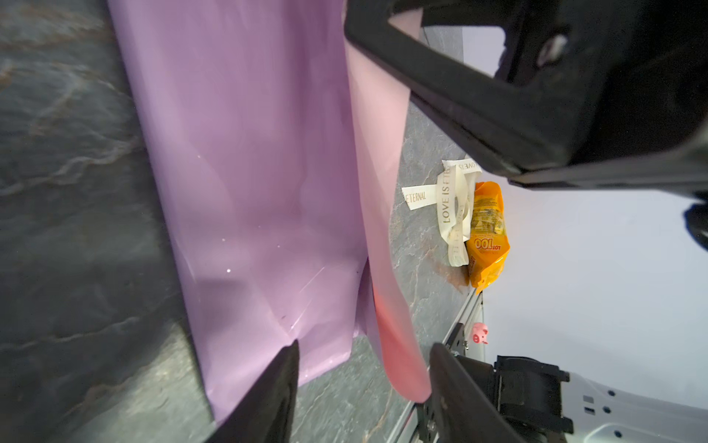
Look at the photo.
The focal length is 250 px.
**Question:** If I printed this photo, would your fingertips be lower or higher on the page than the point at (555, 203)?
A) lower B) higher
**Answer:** A)

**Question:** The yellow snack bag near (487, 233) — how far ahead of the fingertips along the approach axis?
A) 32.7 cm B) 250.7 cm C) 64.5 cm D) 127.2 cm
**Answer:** A)

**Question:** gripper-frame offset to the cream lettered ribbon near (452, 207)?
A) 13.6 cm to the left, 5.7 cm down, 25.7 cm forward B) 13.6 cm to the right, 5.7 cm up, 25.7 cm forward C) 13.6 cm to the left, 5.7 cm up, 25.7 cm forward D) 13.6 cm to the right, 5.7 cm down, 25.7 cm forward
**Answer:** D)

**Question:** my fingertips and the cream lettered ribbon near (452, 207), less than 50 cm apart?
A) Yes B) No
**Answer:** A)

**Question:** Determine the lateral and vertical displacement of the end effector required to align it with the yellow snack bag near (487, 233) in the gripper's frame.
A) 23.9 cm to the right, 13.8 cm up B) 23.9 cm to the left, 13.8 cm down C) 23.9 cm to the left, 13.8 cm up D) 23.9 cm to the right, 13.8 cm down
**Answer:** D)

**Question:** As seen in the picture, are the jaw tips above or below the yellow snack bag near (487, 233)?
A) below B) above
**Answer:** A)

